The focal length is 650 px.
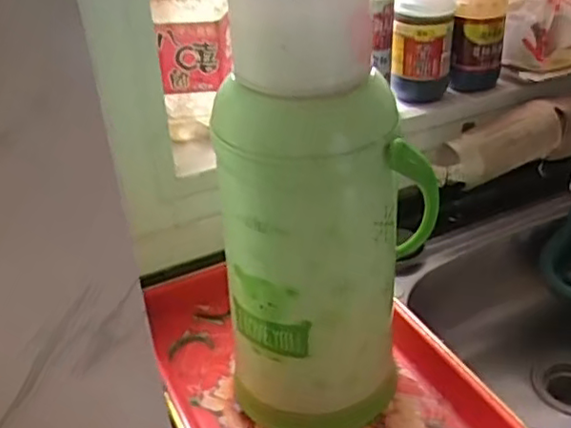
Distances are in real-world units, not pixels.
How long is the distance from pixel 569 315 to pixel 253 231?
62.9 cm

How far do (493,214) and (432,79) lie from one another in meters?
0.225

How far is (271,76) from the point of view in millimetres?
464

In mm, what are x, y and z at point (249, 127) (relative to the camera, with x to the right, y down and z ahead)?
(-26, -63, 479)

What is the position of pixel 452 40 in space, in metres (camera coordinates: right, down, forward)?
(0.225, -0.234, 0.859)

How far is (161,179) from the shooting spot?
2.422 ft

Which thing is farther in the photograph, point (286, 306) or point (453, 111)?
point (453, 111)

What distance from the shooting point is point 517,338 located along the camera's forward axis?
3.059ft

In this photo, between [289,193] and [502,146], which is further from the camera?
[502,146]

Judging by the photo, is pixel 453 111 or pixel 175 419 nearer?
pixel 175 419

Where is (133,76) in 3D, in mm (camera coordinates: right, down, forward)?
(-150, -137, 672)

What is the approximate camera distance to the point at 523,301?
0.932m

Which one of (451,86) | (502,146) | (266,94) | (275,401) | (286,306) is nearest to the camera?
(266,94)

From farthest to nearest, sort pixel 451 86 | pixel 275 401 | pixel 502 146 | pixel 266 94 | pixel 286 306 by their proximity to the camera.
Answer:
pixel 451 86 → pixel 502 146 → pixel 275 401 → pixel 286 306 → pixel 266 94

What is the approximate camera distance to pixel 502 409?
57.3 cm

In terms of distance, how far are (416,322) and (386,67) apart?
0.345 meters

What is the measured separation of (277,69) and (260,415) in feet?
1.105

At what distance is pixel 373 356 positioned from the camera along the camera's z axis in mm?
600

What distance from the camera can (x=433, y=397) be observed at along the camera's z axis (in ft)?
2.096

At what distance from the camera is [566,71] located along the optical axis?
0.983 m

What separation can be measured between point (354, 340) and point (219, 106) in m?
0.234

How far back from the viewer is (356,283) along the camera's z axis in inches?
21.26

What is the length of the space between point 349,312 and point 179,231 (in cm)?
28.3
